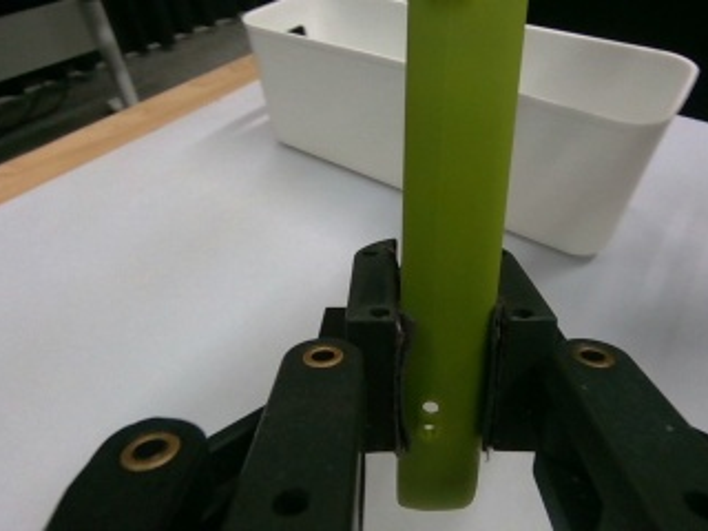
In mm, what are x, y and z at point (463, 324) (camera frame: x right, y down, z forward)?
(19, 10, 81)

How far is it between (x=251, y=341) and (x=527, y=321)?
0.198 m

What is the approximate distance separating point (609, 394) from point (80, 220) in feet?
1.158

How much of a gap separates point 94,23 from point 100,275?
1.600 m

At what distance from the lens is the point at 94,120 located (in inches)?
70.43

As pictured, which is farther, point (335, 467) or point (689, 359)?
point (689, 359)

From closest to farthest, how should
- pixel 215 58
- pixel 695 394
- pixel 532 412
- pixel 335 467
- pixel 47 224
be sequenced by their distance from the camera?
pixel 335 467 < pixel 532 412 < pixel 695 394 < pixel 47 224 < pixel 215 58

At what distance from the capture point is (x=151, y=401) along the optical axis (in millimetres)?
232

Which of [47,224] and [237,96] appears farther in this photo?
[237,96]

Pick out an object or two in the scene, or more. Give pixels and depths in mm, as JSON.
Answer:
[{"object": "case", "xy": [459, 222], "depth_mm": 75}, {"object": "bin", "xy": [569, 155], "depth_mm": 241}]

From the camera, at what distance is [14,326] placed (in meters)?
0.271

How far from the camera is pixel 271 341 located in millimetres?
253

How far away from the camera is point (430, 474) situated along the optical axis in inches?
3.62

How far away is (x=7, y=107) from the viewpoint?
72.99 inches

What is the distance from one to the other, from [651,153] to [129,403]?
28.0 centimetres

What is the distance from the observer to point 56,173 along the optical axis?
0.417m

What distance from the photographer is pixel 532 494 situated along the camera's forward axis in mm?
191

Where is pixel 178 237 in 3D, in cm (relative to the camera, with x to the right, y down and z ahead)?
(-11.3, -1.8, 31.7)
